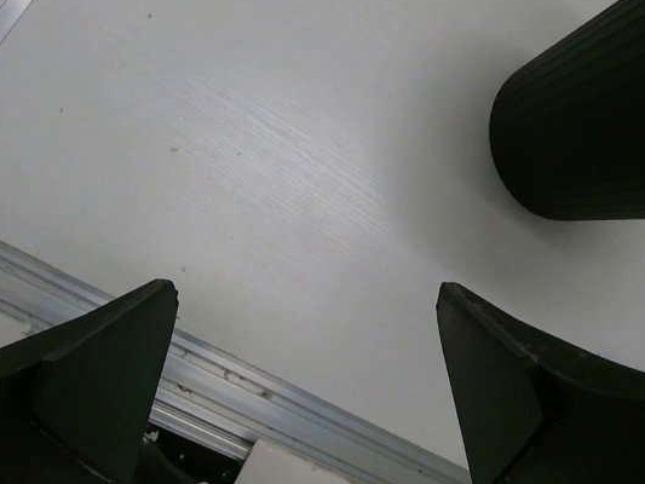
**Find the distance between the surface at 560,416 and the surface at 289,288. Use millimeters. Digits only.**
368

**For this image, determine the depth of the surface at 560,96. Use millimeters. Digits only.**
412

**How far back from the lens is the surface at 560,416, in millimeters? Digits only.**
72

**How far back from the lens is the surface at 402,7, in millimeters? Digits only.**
484

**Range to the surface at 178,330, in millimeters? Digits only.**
404

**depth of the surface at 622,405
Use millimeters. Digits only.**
57

